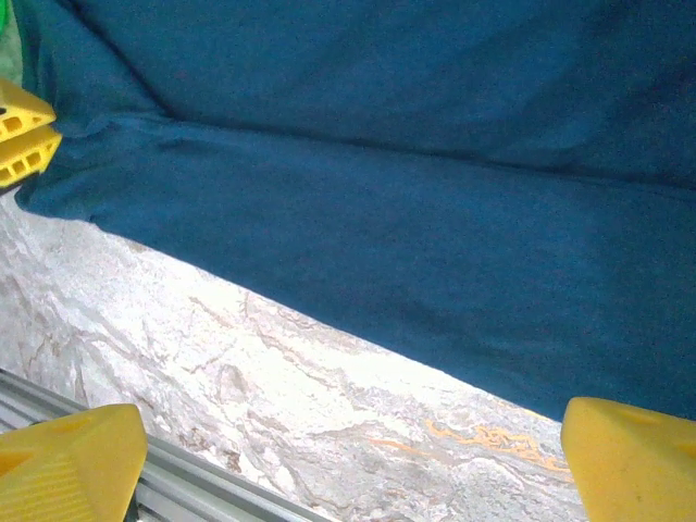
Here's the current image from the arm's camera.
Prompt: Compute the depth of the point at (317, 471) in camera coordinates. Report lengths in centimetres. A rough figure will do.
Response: 27

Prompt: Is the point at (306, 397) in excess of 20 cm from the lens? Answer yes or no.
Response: Yes

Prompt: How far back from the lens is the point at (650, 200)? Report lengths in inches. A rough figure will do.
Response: 6

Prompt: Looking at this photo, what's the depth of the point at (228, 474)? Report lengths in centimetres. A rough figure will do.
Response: 32

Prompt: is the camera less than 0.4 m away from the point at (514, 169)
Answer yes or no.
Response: Yes

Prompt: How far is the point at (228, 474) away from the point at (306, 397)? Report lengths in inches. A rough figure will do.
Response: 5

